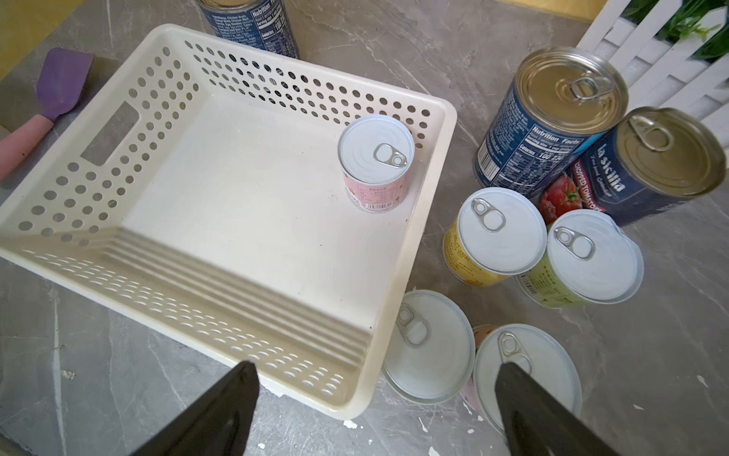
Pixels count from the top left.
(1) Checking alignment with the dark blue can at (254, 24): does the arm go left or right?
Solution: Left
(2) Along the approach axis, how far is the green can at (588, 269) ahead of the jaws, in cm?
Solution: Around 11.4 cm
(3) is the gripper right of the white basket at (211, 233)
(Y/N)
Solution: Y
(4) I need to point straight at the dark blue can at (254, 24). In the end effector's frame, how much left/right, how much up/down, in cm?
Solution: Left by 12.5 cm, up by 14.7 cm
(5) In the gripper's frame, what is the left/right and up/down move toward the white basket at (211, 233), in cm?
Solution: Left by 18.5 cm, down by 4.7 cm
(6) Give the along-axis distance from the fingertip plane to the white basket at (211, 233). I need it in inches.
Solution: Around 7.7 in
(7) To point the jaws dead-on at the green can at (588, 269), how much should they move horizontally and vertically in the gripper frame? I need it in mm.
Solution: Right by 177 mm, down by 34 mm
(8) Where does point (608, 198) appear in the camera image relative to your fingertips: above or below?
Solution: Above
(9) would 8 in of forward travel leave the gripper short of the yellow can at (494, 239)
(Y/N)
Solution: N
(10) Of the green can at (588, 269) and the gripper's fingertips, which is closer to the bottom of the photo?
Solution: The gripper's fingertips
